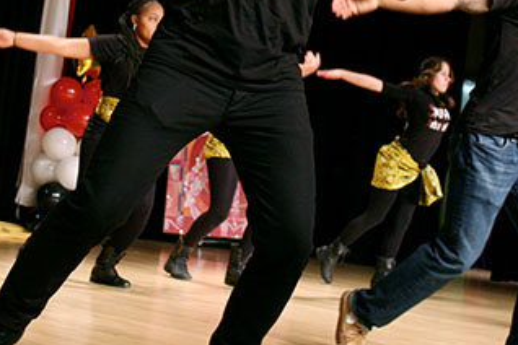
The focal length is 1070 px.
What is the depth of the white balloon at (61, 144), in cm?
849.2
